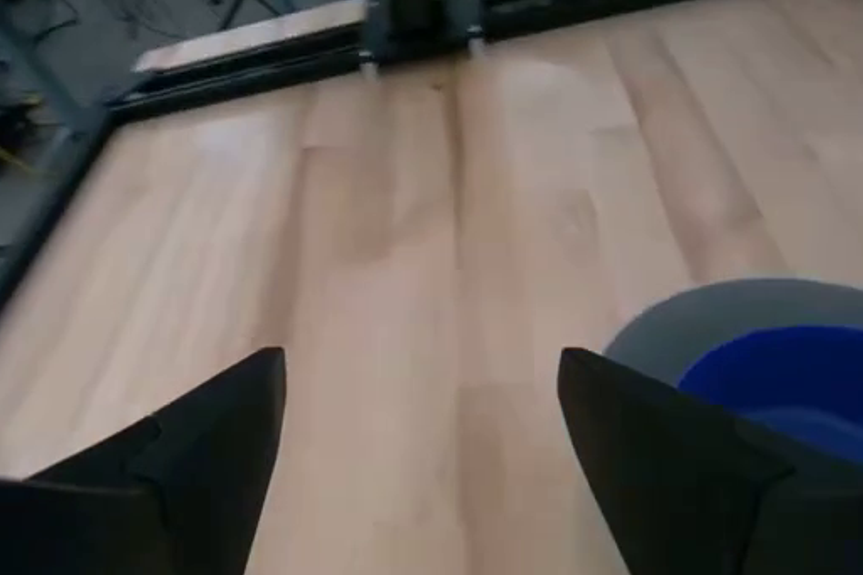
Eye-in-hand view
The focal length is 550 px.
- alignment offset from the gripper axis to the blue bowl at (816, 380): Right 164 millimetres, then down 55 millimetres.
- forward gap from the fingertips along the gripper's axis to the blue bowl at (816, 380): 93 millimetres.
